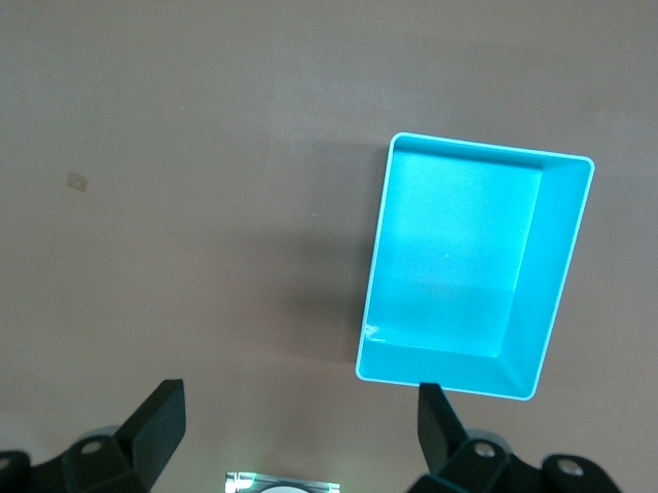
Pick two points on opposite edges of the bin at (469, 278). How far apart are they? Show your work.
Real size ≈ 25.3 cm
Opposite edges: (373, 253), (563, 282)
Apparent size = √((563 − 373)² + (282 − 253)²) = 192 px
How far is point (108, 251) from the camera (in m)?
0.60
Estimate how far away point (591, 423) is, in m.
0.65
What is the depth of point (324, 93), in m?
0.55
